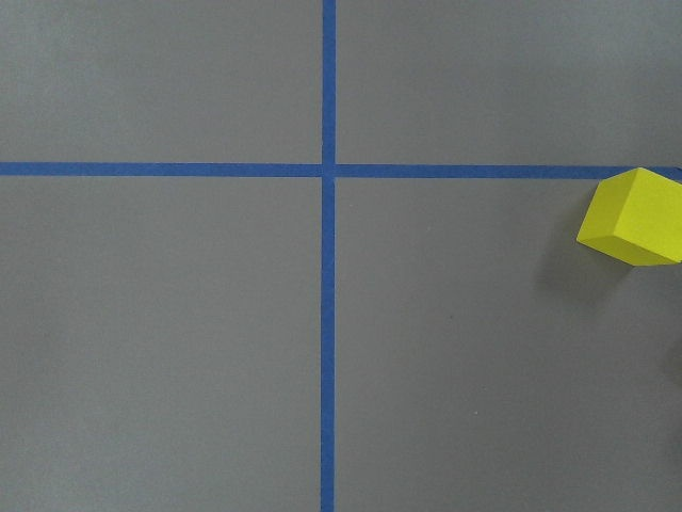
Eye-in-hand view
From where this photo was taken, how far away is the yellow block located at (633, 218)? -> 0.322 m.
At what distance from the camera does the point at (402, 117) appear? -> 0.371 m.
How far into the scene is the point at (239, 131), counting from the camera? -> 0.369 m.
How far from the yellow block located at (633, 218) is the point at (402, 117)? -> 0.172 m.
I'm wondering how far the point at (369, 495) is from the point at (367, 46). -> 0.334 m.
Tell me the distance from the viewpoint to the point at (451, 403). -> 0.366 m.
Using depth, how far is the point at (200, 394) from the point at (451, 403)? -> 0.185 m.
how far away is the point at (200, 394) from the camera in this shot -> 0.363 m.
